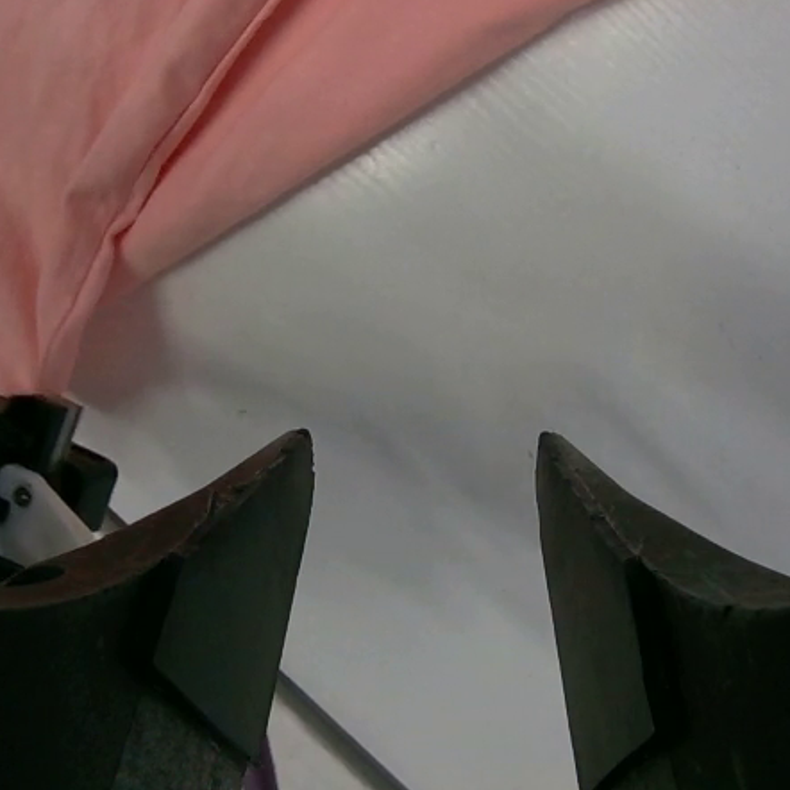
[request] In this image, is the pink cloth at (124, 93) less than 40 cm from the tips of the fingers?
[reply] yes
